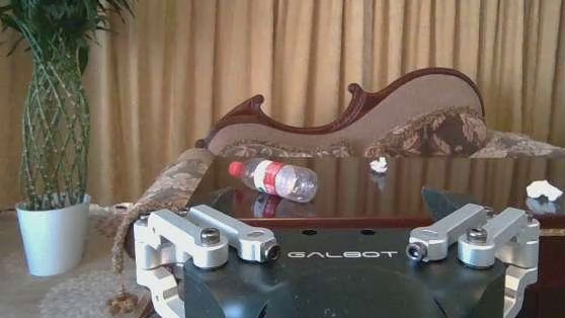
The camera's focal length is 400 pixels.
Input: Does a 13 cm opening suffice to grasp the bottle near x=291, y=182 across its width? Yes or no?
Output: yes
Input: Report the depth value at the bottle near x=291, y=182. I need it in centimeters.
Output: The depth is 75.6 cm.
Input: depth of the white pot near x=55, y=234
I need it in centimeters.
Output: About 198.1 cm from the camera.
